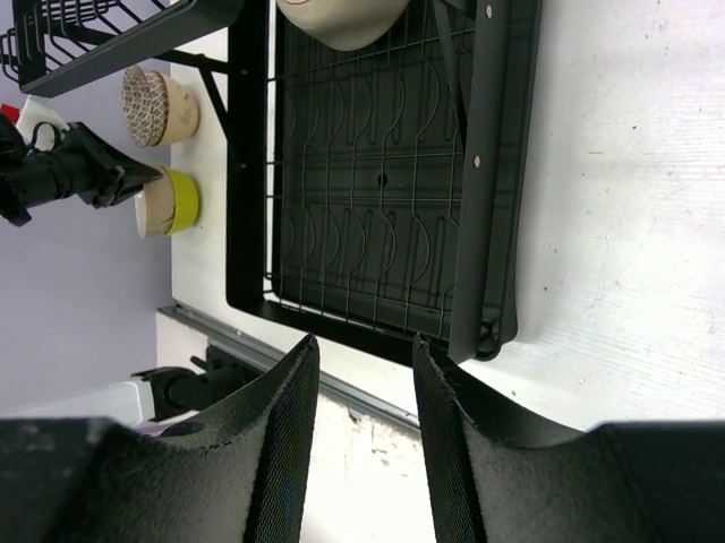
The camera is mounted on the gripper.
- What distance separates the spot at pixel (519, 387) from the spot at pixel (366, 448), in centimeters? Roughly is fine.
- 21 centimetres.
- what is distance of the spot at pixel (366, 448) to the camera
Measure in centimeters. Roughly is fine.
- 52 centimetres.
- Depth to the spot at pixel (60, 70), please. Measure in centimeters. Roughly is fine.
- 26 centimetres.
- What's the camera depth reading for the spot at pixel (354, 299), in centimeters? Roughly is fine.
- 47 centimetres.
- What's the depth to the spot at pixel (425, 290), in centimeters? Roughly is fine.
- 41 centimetres.
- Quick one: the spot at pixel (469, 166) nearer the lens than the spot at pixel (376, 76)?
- Yep.
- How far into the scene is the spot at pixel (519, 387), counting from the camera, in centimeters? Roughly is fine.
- 39 centimetres.
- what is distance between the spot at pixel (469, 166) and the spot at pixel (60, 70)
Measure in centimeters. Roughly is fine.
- 25 centimetres.
